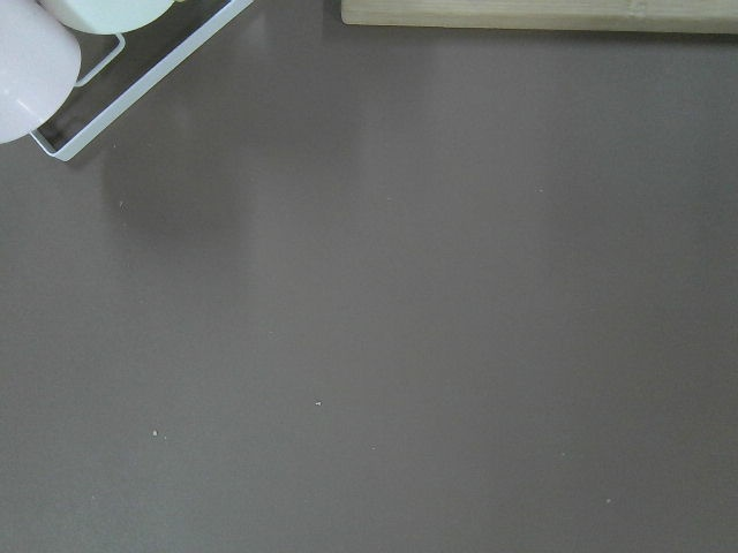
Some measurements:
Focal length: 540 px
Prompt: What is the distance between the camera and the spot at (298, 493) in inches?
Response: 13.8 in

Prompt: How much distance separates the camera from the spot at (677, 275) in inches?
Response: 13.7 in

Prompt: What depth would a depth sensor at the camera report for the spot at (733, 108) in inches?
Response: 13.8 in

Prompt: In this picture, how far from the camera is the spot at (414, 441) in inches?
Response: 13.7 in

